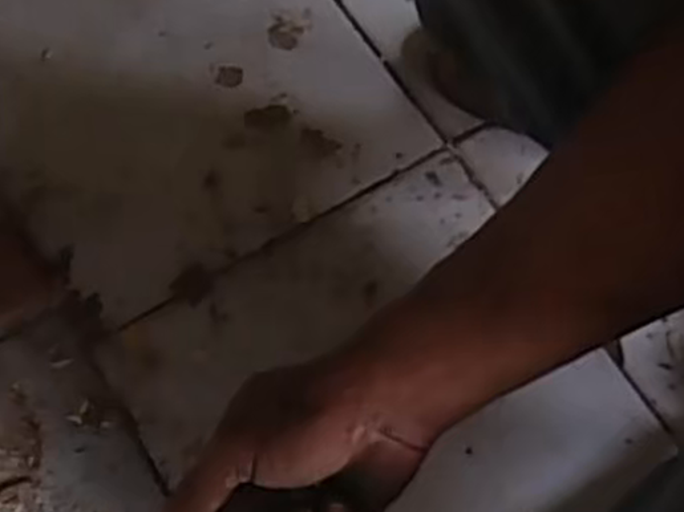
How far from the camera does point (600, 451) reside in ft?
2.295

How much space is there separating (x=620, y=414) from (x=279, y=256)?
10.45 inches

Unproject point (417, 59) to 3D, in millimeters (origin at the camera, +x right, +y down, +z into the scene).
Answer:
(57, -152, 783)

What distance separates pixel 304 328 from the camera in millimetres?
706

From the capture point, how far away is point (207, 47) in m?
0.807

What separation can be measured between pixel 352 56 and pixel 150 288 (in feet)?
0.833

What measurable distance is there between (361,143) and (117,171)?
19.2 cm

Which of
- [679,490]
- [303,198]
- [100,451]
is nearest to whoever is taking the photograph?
[679,490]

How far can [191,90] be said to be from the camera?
795 mm

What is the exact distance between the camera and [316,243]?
74.3 centimetres

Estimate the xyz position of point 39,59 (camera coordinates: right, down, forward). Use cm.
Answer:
(-25.1, -16.4, 80.2)

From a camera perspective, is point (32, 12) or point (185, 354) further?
point (32, 12)

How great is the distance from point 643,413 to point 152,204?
15.28 inches

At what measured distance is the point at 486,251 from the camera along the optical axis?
42.2cm

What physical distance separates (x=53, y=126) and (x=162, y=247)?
13.5 cm

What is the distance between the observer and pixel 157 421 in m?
0.682

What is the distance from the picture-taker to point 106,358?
0.695 metres

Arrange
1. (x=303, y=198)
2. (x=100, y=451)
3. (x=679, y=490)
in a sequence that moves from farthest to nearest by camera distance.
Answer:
(x=303, y=198)
(x=100, y=451)
(x=679, y=490)

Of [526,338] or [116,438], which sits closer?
[526,338]

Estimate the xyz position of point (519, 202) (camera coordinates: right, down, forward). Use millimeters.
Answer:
(73, -22, 421)

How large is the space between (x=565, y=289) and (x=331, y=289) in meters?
0.318

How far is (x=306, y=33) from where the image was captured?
813 mm

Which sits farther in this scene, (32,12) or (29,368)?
(32,12)
